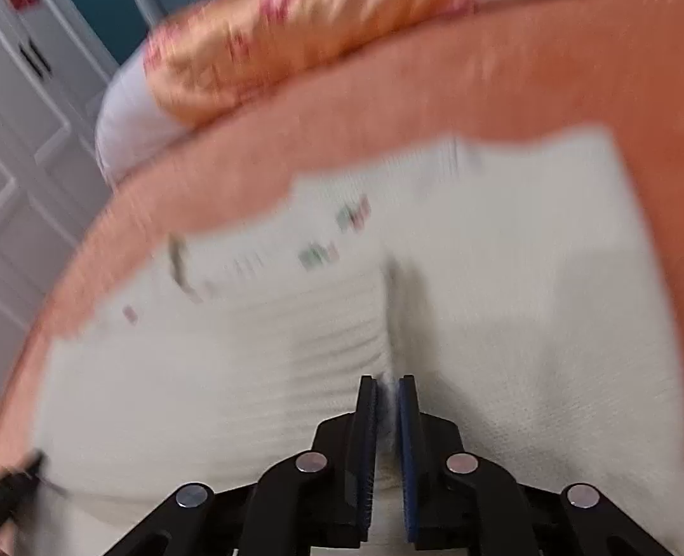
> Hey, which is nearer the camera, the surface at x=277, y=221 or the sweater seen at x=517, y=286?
The sweater seen at x=517, y=286, by the look of it.
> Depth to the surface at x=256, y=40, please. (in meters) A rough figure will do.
Roughly 0.56 m from the viewpoint.
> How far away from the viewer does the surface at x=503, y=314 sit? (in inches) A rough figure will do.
I'd estimate 5 in.
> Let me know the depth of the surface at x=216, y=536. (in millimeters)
That's 63 mm.
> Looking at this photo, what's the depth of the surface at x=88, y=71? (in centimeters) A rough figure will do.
Depth: 140 cm.
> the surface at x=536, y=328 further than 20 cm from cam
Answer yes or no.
No.
